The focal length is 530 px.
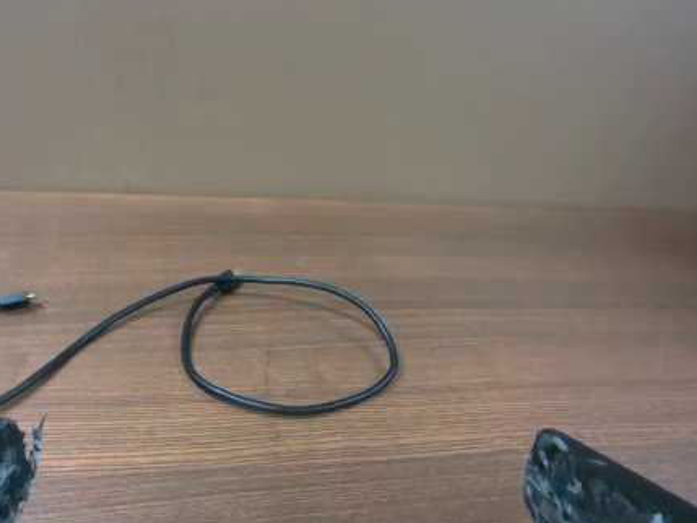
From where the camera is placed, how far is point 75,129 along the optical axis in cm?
53.6

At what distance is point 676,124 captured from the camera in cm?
73.3

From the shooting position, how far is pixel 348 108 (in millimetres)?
606

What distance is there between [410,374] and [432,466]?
3.22 inches

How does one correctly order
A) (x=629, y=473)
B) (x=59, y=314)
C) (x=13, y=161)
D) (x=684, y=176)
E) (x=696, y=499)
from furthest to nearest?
(x=684, y=176) → (x=13, y=161) → (x=59, y=314) → (x=696, y=499) → (x=629, y=473)

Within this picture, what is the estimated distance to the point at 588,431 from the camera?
0.370m

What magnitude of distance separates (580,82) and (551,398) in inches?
17.14

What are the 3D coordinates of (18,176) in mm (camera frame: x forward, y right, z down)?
(543, -366, -95)

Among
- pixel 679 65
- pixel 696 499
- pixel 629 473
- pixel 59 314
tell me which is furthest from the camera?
pixel 679 65

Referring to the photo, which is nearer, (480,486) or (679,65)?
(480,486)

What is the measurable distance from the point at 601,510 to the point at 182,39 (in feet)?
1.819

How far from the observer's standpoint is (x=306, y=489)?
28.6cm

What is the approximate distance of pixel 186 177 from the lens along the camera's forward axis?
1.955ft

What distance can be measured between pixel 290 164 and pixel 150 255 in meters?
0.219

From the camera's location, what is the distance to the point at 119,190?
0.582 meters

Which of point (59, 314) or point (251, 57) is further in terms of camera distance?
point (251, 57)

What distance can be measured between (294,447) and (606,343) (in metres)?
0.298

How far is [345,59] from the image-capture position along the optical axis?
1.893ft

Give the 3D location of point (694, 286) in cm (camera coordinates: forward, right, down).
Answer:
(60.0, 36.2, 2.7)

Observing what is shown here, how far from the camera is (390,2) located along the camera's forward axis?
1.837 feet

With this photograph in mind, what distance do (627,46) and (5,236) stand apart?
2.342ft

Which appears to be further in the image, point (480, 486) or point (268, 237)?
point (268, 237)

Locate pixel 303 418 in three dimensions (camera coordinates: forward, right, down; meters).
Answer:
(0.333, -0.030, 0.100)
